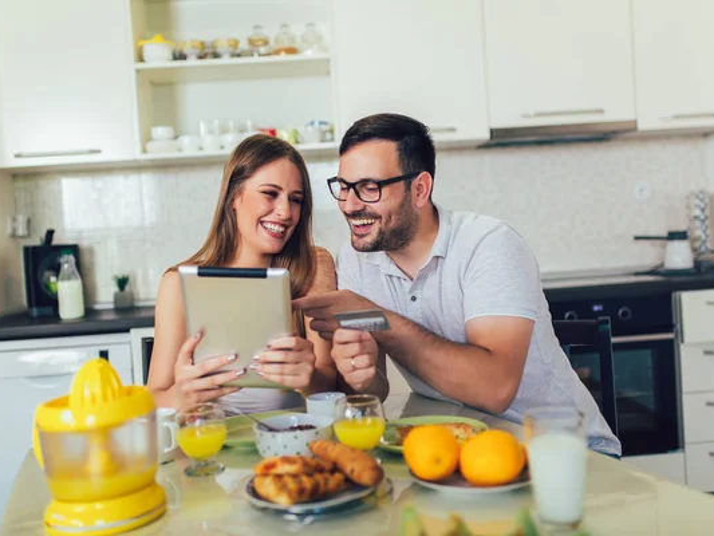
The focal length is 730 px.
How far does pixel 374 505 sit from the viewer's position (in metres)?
0.92

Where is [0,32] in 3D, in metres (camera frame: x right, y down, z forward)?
(-1.42, -0.94, 2.92)

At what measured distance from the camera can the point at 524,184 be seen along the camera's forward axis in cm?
339

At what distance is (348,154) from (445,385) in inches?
23.6

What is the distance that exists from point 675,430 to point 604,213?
107cm

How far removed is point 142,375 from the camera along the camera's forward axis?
2645 mm

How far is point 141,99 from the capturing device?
301cm

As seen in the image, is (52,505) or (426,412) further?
(426,412)

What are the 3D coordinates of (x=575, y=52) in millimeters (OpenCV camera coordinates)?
(908, -894, 3022)

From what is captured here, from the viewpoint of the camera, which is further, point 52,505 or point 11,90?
point 11,90

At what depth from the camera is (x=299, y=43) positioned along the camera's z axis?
322cm

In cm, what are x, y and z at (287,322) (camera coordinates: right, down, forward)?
(-12, 10, 131)

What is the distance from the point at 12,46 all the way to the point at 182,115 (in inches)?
28.4

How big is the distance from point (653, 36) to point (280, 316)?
247cm

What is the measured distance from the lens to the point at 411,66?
2987 mm

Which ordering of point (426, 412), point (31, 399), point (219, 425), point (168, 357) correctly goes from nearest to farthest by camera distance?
1. point (219, 425)
2. point (426, 412)
3. point (168, 357)
4. point (31, 399)

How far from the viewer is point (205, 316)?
1316 millimetres

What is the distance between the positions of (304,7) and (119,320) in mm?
1627

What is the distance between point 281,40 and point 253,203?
4.65 feet

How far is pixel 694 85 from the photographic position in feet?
10.1

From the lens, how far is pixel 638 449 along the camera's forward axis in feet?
9.17

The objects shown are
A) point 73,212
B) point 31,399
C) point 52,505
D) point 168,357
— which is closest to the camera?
point 52,505

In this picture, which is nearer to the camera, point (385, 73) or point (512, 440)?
point (512, 440)
